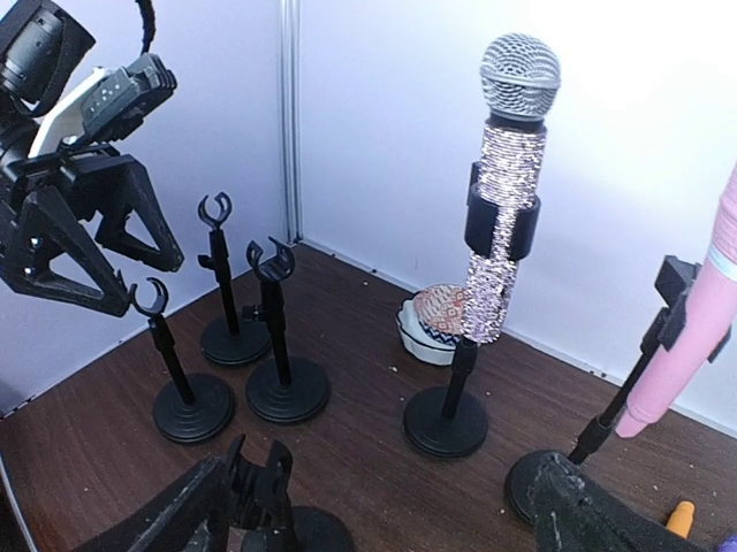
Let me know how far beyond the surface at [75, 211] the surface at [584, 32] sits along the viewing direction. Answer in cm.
Around 18.3 cm
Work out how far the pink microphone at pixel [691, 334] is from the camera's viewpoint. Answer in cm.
Around 17.3 cm
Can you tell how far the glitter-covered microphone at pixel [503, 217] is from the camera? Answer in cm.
Around 24.4 cm
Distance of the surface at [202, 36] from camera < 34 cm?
No
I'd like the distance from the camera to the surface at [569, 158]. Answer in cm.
Around 47.6 cm
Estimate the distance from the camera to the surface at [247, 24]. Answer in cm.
Around 57.1 cm
